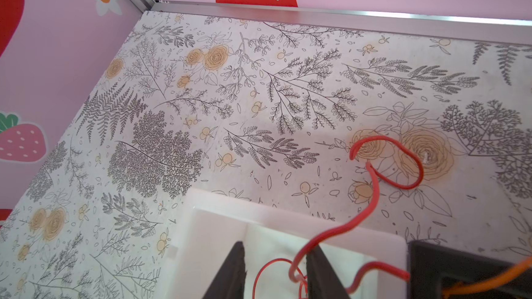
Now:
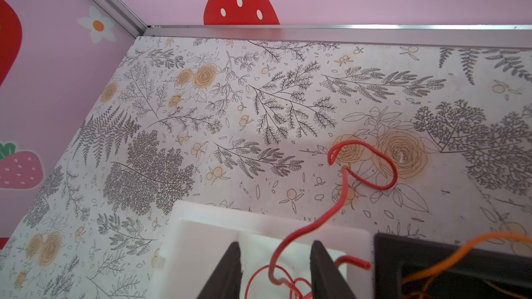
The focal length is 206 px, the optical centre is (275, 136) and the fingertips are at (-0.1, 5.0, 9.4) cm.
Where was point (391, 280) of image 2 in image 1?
[430, 293]
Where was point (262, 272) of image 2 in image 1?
[271, 265]
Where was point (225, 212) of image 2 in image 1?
[237, 203]
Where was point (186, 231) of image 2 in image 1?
[198, 220]
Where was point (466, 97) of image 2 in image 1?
[501, 98]
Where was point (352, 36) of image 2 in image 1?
[378, 24]
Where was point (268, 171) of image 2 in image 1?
[280, 161]
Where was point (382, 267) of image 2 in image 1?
[419, 278]
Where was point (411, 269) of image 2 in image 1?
[449, 282]
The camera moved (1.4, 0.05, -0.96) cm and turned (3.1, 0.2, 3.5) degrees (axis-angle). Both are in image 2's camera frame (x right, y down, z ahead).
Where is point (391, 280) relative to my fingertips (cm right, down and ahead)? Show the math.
Match in image 1: (430, 293)
Lens distortion: small
With the camera's turn undone = (430, 293) rotated by (-3.1, -0.2, -3.5) degrees = (446, 301)
Parallax in x = 446 - 391 = 55 px
Pixels from centre = 446 - 275 = 171 px
Depth = (focal length * move right - pixels from centre * move ahead) / parallax = (206 * 1.4 - 171 * (-0.96)) / 55 = (288.4 - (-164.16)) / 55 = 452.56 / 55 = 8.2 cm
Right of the camera ~ 4.7 cm
Down from the camera ~ 5.4 cm
Offset = (right, down, depth) - fingertips = (4.7, 5.4, 8.2) - (-0.1, 5.0, 9.4) = (4.8, 0.4, -1.2) cm
If I closed now, would that point be between the fingertips? maybe
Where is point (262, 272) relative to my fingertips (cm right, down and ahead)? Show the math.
Match in image 1: (271, 265)
Lens distortion: small
With the camera's turn undone = (271, 265) rotated by (-3.1, -0.2, -3.5) degrees = (279, 281)
Parallax in x = 279 - 262 = 17 px
Pixels from centre = 279 - 275 = 4 px
Depth = (focal length * move right - pixels from centre * move ahead) / parallax = (206 * 1.4 - 4 * (-0.96)) / 17 = (288.4 - (-3.84)) / 17 = 292.24 / 17 = 17.2 cm
Right of the camera ~ -1.1 cm
Down from the camera ~ 10.7 cm
Offset = (right, down, depth) - fingertips = (-1.1, 10.7, 17.2) - (-0.1, 5.0, 9.4) = (-1.0, 5.7, 7.8) cm
If I closed now, would that point be between the fingertips? no
